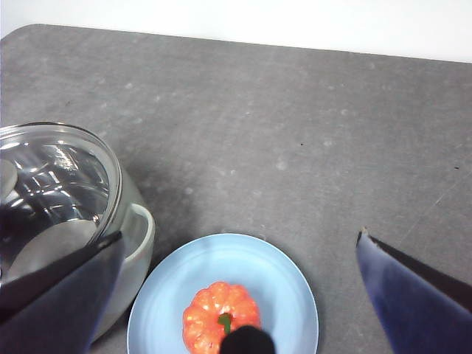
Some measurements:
Query: How should I move, left or right, to get my gripper in line with the plate at (284, 283)?
(A) right
(B) left
Result: A
Query: How far does the arm still need to advance before the fingertips are even with the pumpkin at (222, 316)?
(A) 5.1 inches
(B) 10.8 inches
Result: A
Query: How far should the end effector advance along its axis to be level with the plate at (284, 283)?
(A) 5.2 inches
(B) 7.9 inches
Result: B
Query: how far to strafe and how far to raise or lower to aim at the pumpkin at (222, 316)
(A) left by 0.7 inches; up by 6.5 inches
(B) left by 0.7 inches; down by 6.5 inches
Result: B
